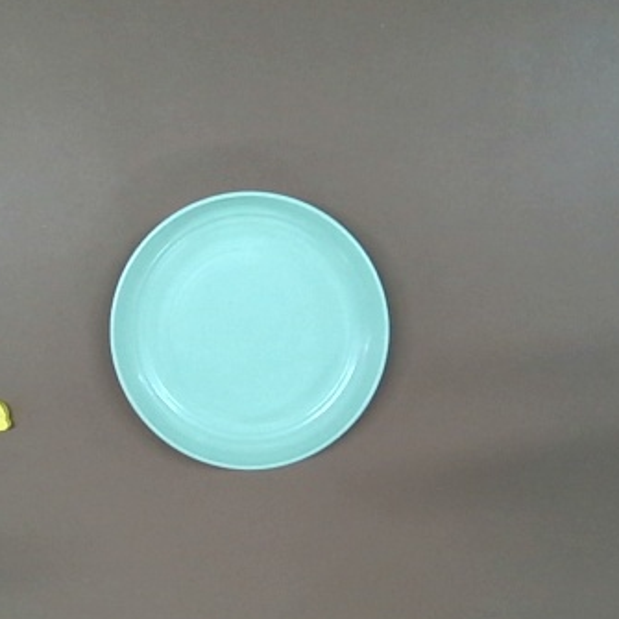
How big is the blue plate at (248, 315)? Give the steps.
Actual size ≈ 19.8 cm
Opposite edges: (111, 330), (388, 330)
Apparent size = 388 - 111 = 277 px
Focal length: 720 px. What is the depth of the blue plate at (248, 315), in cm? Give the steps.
Distance = focal length × actual size / apparent size = 720 × 19.8 / 277 = 51.5 cm
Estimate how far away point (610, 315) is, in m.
0.518
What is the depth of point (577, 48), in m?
0.480
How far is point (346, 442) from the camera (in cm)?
54.8
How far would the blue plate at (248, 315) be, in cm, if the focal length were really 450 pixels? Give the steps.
Distance = focal length × actual size / apparent size = 450 × 19.8 / 277 = 32.2 cm
